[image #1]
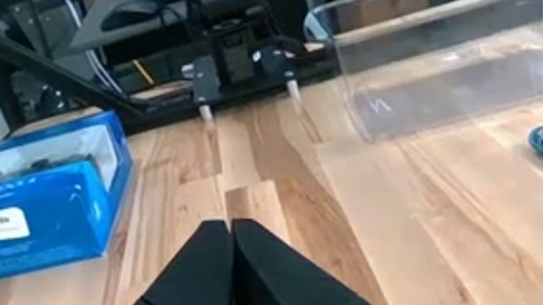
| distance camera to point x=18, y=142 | 24.3 inches |
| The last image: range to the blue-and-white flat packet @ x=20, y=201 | 18.8 inches |
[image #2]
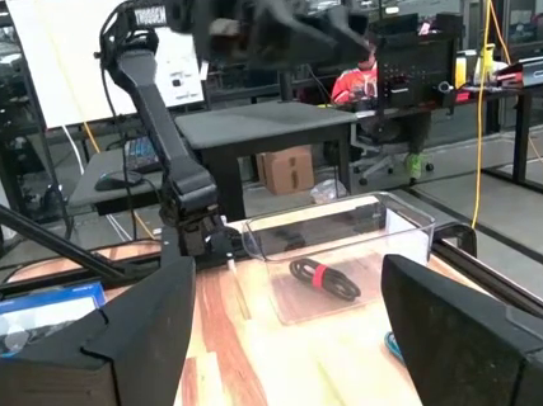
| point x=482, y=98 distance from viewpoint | 94.5 inches |
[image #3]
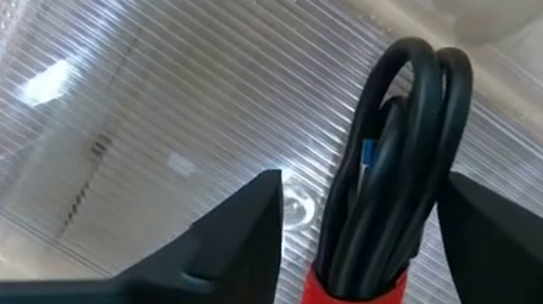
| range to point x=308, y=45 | 5.1 inches |
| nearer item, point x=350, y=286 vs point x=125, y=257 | point x=350, y=286 |
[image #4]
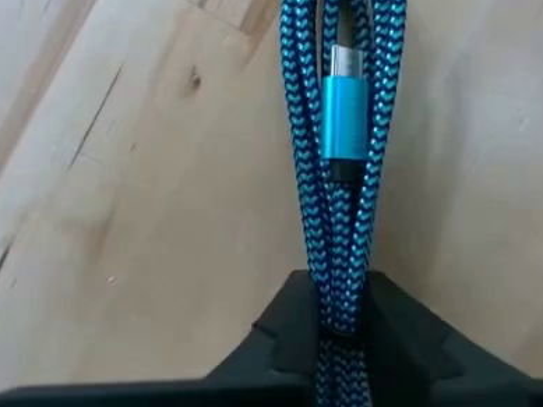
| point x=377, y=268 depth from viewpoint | 4.0 inches |
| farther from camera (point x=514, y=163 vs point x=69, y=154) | point x=69, y=154 |
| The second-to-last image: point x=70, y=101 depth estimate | 5.9 inches |
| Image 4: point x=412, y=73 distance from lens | 3.9 inches |
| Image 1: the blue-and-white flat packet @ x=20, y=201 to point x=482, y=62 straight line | 15.6 inches |
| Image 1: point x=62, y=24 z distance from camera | 129.5 inches |
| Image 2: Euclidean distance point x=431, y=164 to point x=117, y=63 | 134.7 inches |
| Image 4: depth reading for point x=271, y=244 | 4.2 inches |
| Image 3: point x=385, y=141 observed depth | 3.9 inches |
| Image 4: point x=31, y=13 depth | 4.6 inches |
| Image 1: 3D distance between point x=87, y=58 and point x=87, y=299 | 28.5 inches |
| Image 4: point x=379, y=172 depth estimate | 3.6 inches |
